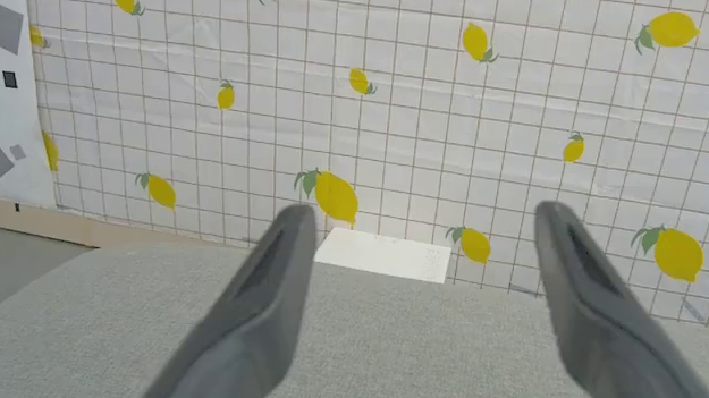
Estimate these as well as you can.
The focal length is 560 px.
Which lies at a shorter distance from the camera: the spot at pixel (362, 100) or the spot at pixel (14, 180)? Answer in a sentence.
In the comparison between the spot at pixel (362, 100) and the spot at pixel (14, 180), the closer to the camera is the spot at pixel (362, 100).

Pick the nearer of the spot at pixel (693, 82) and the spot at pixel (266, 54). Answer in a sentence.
Of the spot at pixel (266, 54) and the spot at pixel (693, 82), the one nearer the lens is the spot at pixel (693, 82).

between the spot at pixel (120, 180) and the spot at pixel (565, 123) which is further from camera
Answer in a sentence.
For the spot at pixel (120, 180) versus the spot at pixel (565, 123), the deeper object is the spot at pixel (120, 180).

